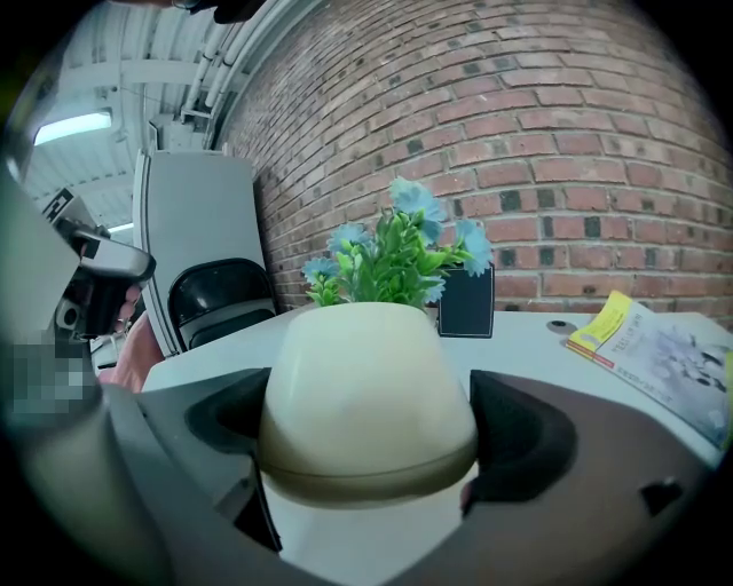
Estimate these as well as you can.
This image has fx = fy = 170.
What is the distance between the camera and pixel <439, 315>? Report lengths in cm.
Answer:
about 27cm
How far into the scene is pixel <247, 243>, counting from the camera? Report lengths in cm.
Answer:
about 70cm
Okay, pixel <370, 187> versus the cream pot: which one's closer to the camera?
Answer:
the cream pot
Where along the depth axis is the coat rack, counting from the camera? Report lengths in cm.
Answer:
coat rack not visible
